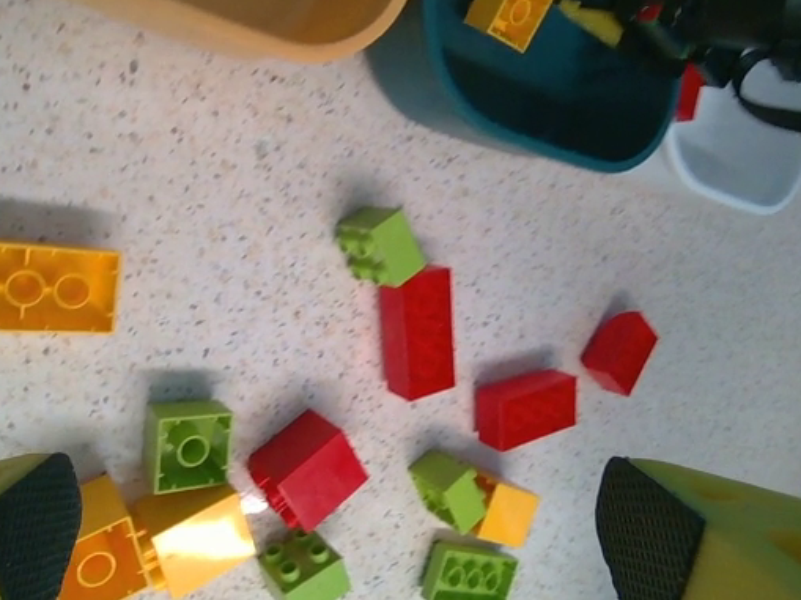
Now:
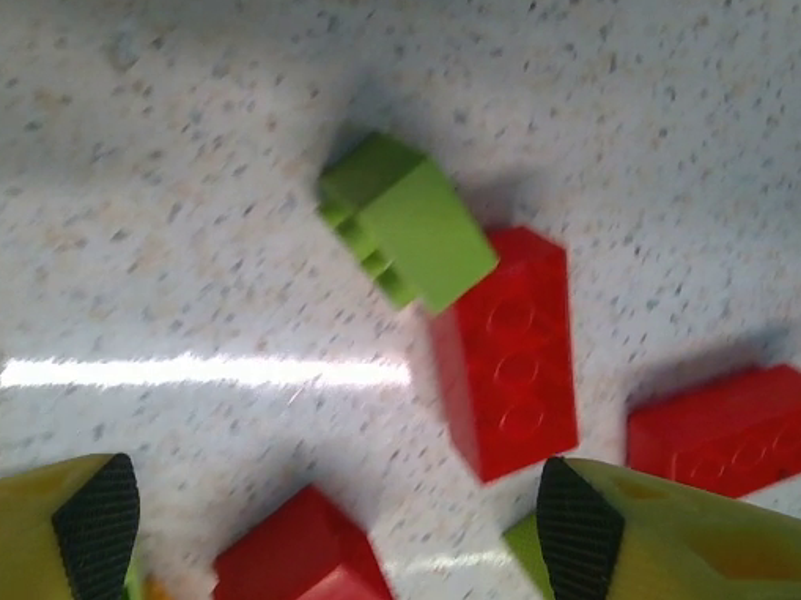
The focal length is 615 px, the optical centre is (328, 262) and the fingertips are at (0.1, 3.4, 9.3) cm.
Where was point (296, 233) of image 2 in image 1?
[322, 252]
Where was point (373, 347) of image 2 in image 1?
[350, 324]
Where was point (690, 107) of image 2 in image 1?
[498, 220]
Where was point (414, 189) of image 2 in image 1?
[394, 223]
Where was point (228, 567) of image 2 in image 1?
[257, 461]
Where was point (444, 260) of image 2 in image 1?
[405, 259]
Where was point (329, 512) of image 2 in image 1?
[322, 423]
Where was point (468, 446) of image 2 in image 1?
[401, 379]
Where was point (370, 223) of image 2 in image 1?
[376, 236]
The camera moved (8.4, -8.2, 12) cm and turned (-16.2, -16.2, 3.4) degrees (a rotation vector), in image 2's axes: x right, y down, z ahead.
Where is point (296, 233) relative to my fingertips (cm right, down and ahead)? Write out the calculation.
In image 1: (322, 252)
Lens distortion: small
Corrected for the turn = (322, 252) rotated by (16.2, 16.2, -3.4) degrees = (499, 62)
Shift in x = 499 - 296 = 203 px
Pixels from centre = 499 - 328 = 171 px
Depth = (focal length · move right - pixels from centre · move ahead) / shift = (615 · 8.4 - 171 · 12) / 203 = (5166 - 2052) / 203 = 3114 / 203 = 15.3 cm
Right of the camera = (x - centre x) · depth / focal length = (296 - 328) · 15.3 / 615 = -0.8 cm
Down from the camera = (y - centre y) · depth / focal length = (233 - 262) · 15.3 / 615 = -0.7 cm
Offset = (right, down, depth) - fingertips = (-0.8, -0.7, 15.3) - (0.1, 3.4, 9.3) = (-0.9, -4.1, 6.0) cm
Between the fingers? no
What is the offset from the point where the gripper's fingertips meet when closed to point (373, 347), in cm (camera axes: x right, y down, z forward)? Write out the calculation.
In image 1: (350, 324)
Lens distortion: small
Corrected for the turn = (350, 324) rotated by (16.2, 16.2, -3.4) degrees = (532, 139)
Shift in y = 139 - 347 = -208 px
Pixels from centre = 139 - 262 = -123 px
Depth = (focal length · move down - pixels from centre · move ahead) / shift = (615 · (-8.2) - (-123) · 12) / (-208) = (-5043 - (-1476)) / (-208) = -3567 / (-208) = 17.1 cm
Right of the camera = (x - centre x) · depth / focal length = (373 - 328) · 17.1 / 615 = 1.3 cm
Down from the camera = (y - centre y) · depth / focal length = (347 - 262) · 17.1 / 615 = 2.4 cm
Offset = (right, down, depth) - fingertips = (1.3, 2.4, 17.1) - (0.1, 3.4, 9.3) = (1.2, -1.0, 7.8) cm
Between the fingers? no
